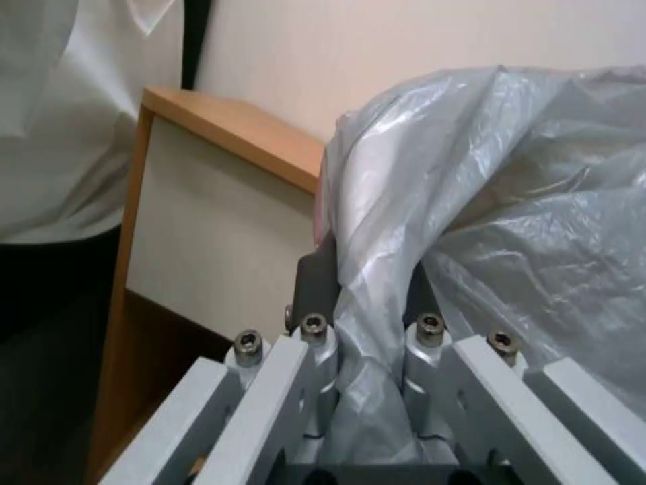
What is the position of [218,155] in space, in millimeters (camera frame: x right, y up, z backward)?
(-101, 61, -314)

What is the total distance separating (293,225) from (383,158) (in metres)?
0.20

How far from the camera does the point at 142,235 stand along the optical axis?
337 millimetres

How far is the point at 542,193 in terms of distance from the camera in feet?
0.52

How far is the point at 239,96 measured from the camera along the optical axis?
2.050ft

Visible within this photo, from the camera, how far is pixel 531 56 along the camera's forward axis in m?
0.59

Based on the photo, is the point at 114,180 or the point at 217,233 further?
the point at 114,180

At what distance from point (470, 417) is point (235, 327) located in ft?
1.00

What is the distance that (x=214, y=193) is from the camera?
1.058ft

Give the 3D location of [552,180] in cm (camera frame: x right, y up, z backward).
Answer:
(10.7, 2.2, -15.7)

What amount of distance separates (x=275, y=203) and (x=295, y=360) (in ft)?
0.80

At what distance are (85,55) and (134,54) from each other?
0.265 ft

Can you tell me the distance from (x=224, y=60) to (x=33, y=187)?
0.39m

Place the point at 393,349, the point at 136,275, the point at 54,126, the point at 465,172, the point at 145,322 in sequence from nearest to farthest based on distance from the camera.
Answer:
the point at 393,349 < the point at 465,172 < the point at 54,126 < the point at 136,275 < the point at 145,322

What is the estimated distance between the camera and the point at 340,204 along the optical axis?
12.8 cm

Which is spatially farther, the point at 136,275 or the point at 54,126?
the point at 136,275

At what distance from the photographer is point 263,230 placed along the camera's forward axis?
12.89 inches

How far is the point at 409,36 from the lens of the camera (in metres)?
0.59

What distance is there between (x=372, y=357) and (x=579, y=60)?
701 mm

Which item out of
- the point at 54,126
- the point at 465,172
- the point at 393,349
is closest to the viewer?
the point at 393,349

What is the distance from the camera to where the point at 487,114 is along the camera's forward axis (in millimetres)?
130

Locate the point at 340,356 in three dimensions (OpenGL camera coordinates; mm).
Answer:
(5, -26, -102)

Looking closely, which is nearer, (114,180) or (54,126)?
(54,126)
